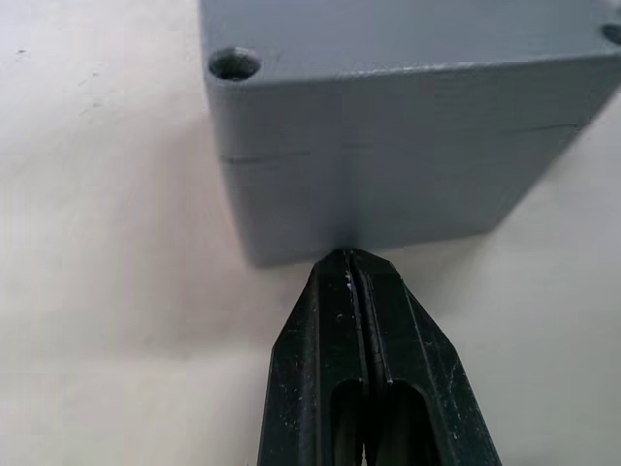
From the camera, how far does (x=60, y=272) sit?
10.3cm

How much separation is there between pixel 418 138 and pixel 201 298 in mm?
67

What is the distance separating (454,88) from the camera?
61mm

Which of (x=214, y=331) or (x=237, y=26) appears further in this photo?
(x=214, y=331)

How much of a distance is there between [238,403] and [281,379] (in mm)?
34

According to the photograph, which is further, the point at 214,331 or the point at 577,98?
the point at 214,331

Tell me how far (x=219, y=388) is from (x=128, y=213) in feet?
0.191

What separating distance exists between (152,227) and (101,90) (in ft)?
0.221

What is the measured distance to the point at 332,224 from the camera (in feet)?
0.278

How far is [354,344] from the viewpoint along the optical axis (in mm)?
62

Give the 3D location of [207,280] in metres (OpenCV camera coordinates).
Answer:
(-0.028, 0.013, 0.102)

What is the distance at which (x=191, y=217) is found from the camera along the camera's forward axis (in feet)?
0.362

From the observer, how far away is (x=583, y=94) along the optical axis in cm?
6.8

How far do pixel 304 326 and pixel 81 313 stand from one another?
0.065 metres

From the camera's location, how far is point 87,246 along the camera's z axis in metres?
0.107

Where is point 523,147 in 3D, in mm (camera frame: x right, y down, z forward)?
(42, -17, 76)

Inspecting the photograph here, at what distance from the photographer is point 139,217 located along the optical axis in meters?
0.111

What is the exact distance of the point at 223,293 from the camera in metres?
0.100

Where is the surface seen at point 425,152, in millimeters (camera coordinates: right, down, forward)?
(21, -14, 70)
